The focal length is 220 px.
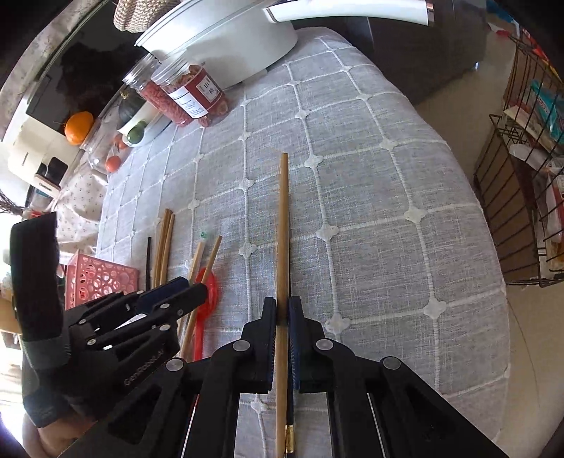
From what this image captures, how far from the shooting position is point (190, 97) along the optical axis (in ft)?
0.675

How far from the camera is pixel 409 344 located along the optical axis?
0.394ft

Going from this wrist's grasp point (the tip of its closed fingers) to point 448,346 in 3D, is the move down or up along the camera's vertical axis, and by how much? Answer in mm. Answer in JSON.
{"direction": "down", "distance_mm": 31}

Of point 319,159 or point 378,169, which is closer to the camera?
point 378,169

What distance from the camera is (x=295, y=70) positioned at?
22.8 centimetres

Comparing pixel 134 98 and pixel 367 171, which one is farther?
pixel 134 98

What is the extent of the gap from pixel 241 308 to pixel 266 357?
0.363 feet

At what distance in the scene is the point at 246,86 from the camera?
0.255 meters

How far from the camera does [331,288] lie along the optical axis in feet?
0.505

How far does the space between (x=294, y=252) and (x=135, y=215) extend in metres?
0.280

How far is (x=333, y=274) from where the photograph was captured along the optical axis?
0.156 metres

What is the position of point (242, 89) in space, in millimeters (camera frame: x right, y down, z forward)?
(-62, -236, 257)

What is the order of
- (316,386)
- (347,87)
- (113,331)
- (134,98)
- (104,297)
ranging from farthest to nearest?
(134,98), (347,87), (104,297), (113,331), (316,386)

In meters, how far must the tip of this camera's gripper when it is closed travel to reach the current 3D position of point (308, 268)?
0.045

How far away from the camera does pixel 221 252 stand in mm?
202

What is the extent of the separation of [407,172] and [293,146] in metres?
0.111

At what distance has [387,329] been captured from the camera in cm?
12.9

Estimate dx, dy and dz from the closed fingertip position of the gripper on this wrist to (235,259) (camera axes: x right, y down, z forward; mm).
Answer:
(-44, -26, 64)

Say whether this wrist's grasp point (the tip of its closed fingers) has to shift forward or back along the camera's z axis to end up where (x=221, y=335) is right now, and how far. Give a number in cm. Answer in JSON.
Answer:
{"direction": "forward", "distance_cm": 5.1}

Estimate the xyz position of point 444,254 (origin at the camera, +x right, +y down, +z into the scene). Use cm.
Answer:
(11.4, 0.5, 12.3)

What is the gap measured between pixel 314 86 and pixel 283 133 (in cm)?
8.4

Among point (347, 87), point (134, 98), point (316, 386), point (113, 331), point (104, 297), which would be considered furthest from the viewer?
point (134, 98)

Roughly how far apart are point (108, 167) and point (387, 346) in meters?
0.601

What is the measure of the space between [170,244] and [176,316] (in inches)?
5.08

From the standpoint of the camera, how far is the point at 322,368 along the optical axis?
0.225 feet

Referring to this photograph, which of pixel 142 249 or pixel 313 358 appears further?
pixel 142 249

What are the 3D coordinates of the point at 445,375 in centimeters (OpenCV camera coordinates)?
(11.3, 8.9, 10.0)
